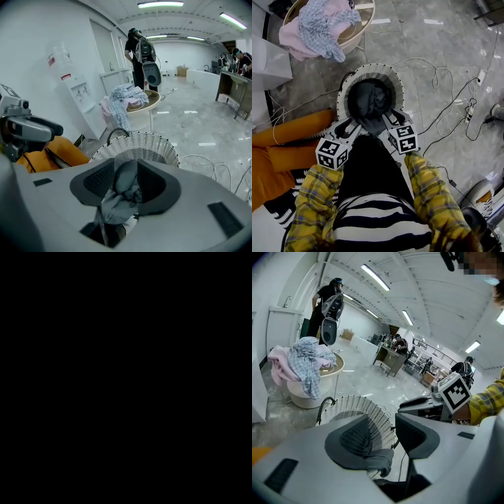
Query: Is the basket at (356, 408) or is the surface at (436, 336) the farther one from the camera?
Result: surface at (436, 336)
Query: Find the depth of the surface at (353, 350). Give it in metres. Round it. Just the number.
Result: 3.0
Query: how much deeper in the frame is the surface at (351, 388) than the surface at (317, 355)
Give it in metres. Round it. Just the number.
Result: 0.7
